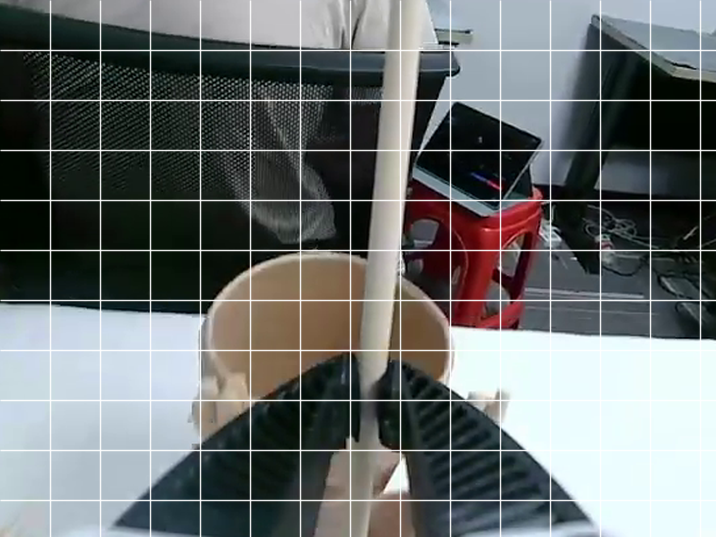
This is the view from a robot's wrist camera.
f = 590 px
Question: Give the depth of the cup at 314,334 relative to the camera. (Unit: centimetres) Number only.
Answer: 22.8

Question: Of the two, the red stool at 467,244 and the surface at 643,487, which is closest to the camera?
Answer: surface at 643,487

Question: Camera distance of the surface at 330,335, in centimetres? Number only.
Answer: 23.0

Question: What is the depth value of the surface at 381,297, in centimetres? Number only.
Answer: 13.3

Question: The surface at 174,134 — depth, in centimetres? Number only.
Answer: 55.5

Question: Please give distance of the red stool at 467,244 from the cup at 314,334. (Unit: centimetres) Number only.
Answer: 111.1

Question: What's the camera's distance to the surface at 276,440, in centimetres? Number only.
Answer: 10.3

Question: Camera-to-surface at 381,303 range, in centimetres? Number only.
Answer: 13.3

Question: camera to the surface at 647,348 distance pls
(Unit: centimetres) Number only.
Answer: 46.7

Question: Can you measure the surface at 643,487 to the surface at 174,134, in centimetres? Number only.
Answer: 47.1

